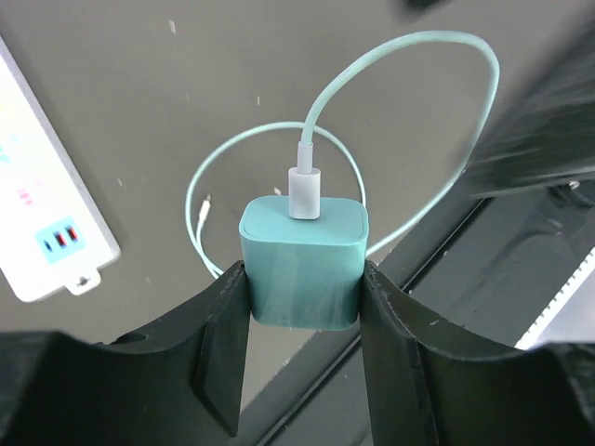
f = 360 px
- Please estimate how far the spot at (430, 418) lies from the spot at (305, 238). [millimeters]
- 63 mm
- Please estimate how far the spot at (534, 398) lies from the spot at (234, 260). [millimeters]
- 311 mm
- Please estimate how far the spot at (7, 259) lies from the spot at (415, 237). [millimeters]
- 354 mm
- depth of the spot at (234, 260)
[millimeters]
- 335 mm
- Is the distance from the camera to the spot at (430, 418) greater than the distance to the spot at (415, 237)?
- no
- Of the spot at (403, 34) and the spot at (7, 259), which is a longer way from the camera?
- the spot at (403, 34)
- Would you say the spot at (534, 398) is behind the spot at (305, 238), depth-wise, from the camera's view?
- no
